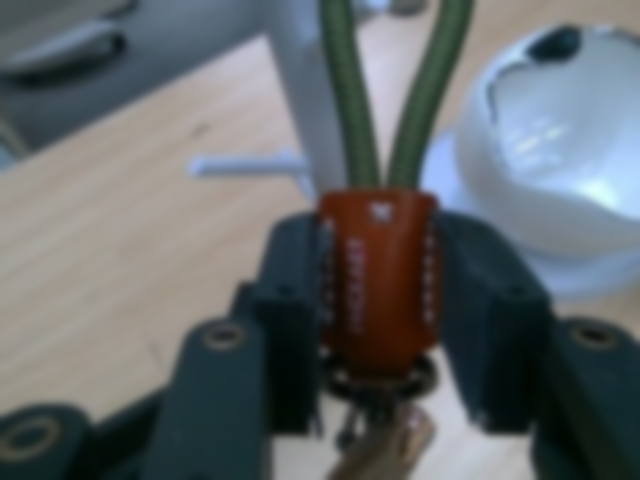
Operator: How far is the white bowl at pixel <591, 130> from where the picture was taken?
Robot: Roughly 31.6 cm
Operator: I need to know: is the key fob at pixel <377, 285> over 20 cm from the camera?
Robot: Nope
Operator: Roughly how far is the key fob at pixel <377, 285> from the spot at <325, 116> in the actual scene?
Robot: Roughly 10.6 cm
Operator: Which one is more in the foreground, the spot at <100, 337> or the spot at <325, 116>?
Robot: The spot at <325, 116>
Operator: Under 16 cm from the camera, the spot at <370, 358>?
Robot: Yep
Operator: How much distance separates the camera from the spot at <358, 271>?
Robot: Roughly 10.1 cm
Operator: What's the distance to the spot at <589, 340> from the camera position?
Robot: Roughly 7.3 cm
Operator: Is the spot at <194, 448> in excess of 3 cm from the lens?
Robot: Yep
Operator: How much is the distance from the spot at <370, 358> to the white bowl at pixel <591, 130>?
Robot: Roughly 28.4 cm
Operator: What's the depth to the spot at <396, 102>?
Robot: Roughly 44.6 cm
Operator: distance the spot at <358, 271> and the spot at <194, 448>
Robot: Roughly 5.3 cm
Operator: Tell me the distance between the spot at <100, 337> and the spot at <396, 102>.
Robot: Roughly 30.1 cm
